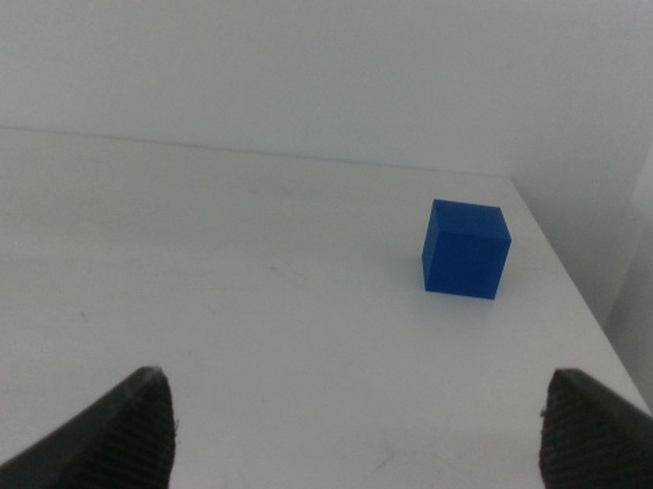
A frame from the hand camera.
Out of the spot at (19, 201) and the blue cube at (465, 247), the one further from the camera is the spot at (19, 201).
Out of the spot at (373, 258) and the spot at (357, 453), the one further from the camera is the spot at (373, 258).
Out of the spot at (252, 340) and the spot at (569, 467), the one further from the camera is the spot at (252, 340).
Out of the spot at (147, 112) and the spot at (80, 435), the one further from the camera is the spot at (147, 112).
